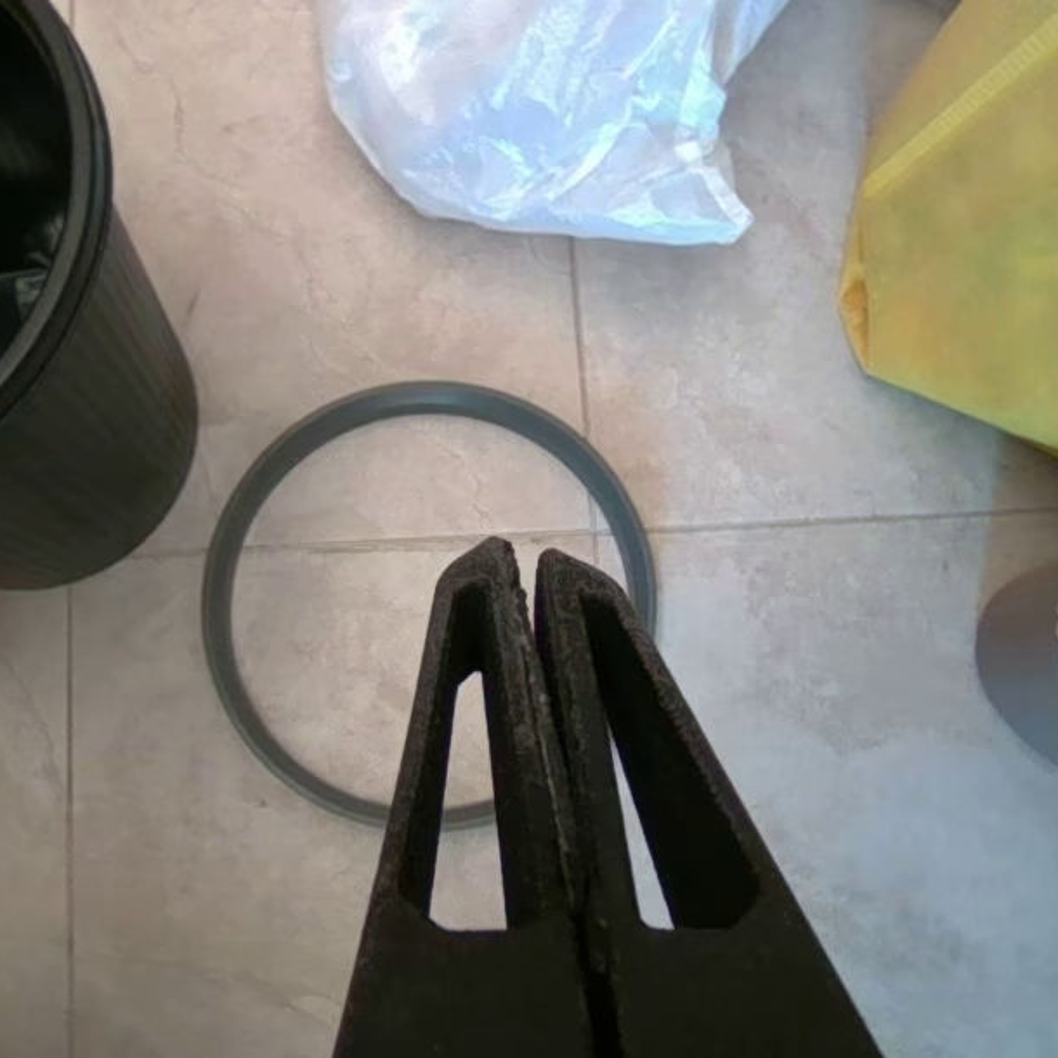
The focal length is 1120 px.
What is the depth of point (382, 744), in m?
0.626
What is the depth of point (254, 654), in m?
0.634
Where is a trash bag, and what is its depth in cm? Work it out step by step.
Pixel: (526, 106)
Endpoints: (344, 122), (718, 122)
Size in pixels = 718 - 344 = 374 px
Actual size ≈ 20.7 cm
Distance = focal length × actual size / size in pixels = 1120 × 20.7 / 374 = 62.0 cm
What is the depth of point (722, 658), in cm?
62.5
